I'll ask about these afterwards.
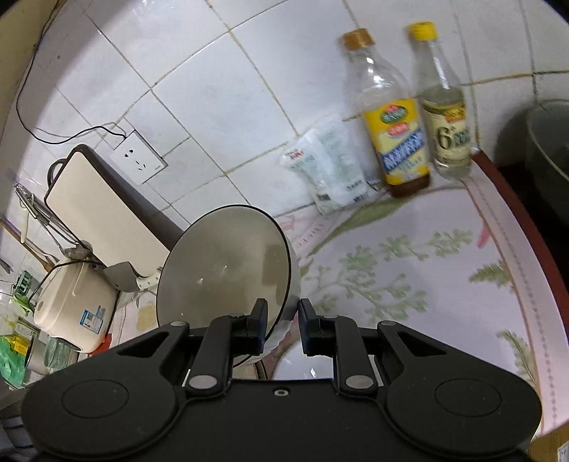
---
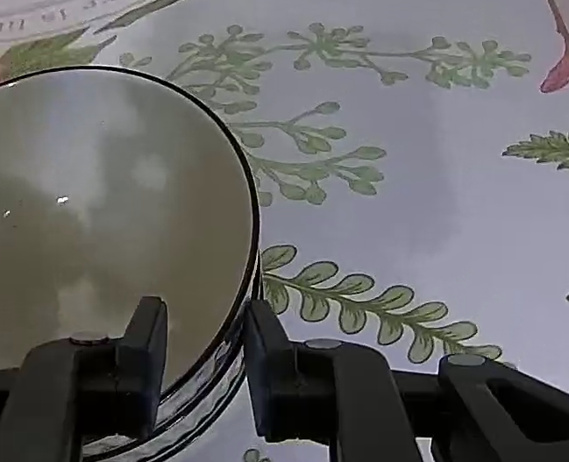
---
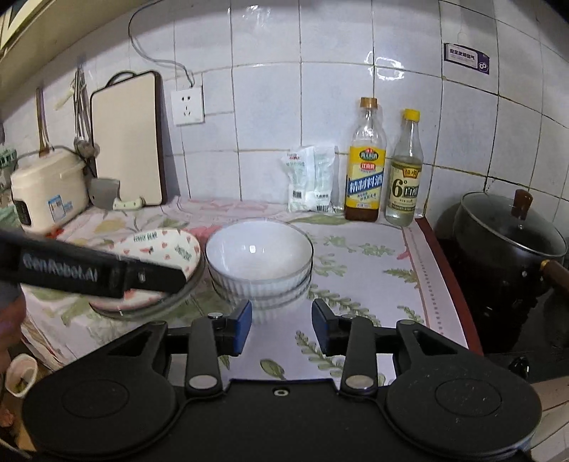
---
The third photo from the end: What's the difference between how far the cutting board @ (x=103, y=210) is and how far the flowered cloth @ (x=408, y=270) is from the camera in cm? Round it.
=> 17 cm.
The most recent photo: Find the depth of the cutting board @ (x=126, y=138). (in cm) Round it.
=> 59 cm.
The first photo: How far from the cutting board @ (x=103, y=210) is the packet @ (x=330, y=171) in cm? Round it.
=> 48 cm.
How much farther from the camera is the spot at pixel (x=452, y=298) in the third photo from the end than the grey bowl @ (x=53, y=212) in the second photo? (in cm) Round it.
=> 7 cm.
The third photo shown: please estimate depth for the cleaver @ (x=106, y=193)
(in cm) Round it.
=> 66 cm.
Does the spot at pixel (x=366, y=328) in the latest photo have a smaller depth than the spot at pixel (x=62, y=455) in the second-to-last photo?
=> Nope.
